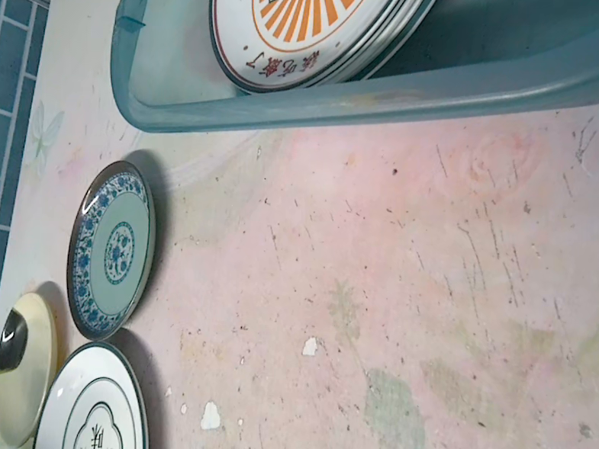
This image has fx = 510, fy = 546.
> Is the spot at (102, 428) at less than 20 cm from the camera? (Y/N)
N
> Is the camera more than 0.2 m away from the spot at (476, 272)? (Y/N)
Y
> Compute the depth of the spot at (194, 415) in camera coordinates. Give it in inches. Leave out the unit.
14.3
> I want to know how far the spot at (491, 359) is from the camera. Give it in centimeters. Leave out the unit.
23.3
